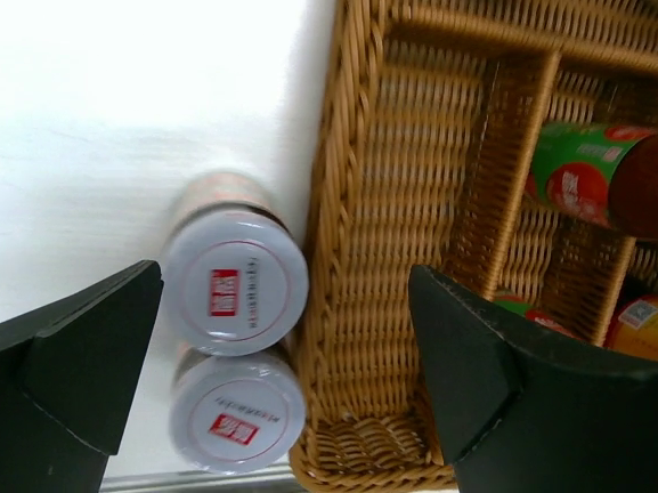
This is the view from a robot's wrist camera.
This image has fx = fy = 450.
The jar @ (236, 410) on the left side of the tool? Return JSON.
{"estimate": true}
